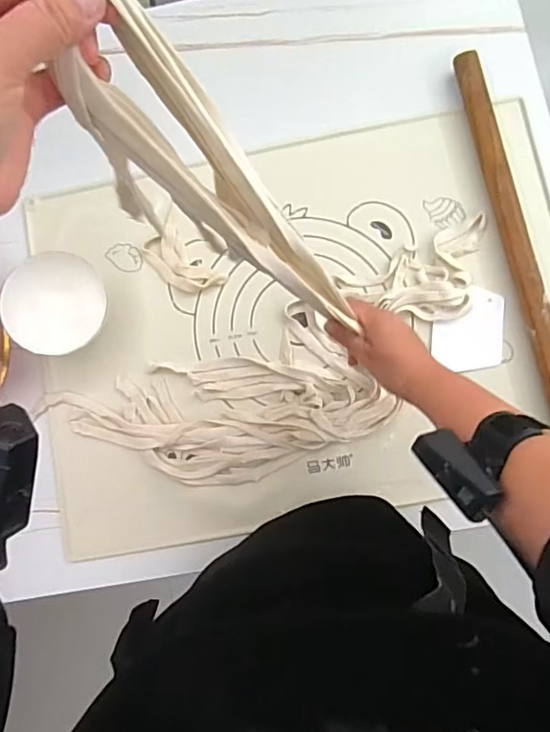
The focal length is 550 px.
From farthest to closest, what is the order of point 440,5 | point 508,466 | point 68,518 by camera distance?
point 440,5 → point 68,518 → point 508,466

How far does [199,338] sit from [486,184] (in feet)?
1.36

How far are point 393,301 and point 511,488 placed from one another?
13.34 inches

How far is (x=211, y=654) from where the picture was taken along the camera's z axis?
595 mm

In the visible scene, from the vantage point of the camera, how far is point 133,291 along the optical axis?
2.378ft

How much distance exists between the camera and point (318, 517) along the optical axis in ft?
2.09

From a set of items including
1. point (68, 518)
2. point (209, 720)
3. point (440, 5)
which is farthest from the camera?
point (440, 5)

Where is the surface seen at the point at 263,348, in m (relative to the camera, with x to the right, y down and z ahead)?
(-0.015, -0.022, 0.709)

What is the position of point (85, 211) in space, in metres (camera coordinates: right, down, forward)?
(-0.261, -0.212, 0.739)

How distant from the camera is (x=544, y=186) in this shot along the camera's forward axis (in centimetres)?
72.6

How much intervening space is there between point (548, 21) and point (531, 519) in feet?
5.97

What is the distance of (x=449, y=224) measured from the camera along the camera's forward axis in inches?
28.32

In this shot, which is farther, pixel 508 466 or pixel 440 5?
pixel 440 5

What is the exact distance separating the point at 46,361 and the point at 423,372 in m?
0.48

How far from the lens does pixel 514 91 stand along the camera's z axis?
0.73 m

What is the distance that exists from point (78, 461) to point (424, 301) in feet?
1.59

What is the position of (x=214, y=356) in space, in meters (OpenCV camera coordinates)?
(-0.080, -0.013, 0.713)

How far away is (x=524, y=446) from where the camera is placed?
1.343 ft

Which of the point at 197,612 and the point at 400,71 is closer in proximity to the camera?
the point at 197,612

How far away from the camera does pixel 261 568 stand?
63.4 cm

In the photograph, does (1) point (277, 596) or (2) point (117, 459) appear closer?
(1) point (277, 596)

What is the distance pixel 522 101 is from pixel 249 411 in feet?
1.79

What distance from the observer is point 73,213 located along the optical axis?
0.74m
